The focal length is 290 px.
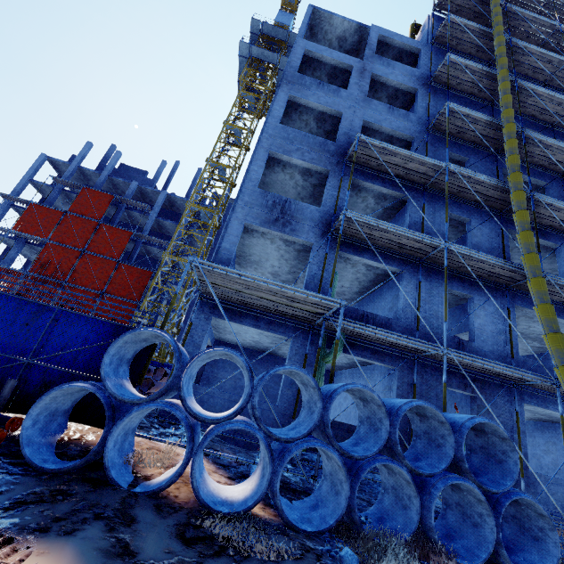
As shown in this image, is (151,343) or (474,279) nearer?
(151,343)

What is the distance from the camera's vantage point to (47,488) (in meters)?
3.65

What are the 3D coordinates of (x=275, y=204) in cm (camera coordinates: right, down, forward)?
(-26, -325, 1192)

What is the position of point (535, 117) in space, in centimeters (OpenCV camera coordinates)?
(1508, -983, 1694)

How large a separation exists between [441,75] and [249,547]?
21.7m

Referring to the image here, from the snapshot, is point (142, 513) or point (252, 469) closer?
point (142, 513)

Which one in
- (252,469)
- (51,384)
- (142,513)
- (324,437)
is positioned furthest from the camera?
(252,469)

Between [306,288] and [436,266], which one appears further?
[436,266]

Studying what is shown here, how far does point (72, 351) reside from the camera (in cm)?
585

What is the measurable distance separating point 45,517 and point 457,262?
43.3 feet

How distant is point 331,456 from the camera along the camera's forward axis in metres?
4.74

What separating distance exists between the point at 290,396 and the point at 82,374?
19.5 feet

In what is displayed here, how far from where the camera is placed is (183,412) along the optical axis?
445cm

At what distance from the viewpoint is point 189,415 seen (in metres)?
4.66

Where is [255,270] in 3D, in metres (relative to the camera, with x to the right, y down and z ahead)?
(-1.55, -0.68, 16.61)

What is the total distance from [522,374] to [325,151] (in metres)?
11.7

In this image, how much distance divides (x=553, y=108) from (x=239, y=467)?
2390cm

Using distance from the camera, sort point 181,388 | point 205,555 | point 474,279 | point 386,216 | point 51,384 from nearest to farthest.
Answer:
point 205,555 < point 181,388 < point 51,384 < point 474,279 < point 386,216

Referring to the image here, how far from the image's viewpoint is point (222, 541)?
3455 mm

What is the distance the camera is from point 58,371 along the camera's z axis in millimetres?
5684

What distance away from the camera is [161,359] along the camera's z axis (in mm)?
18321

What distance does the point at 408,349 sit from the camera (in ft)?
32.6

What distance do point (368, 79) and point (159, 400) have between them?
18740mm
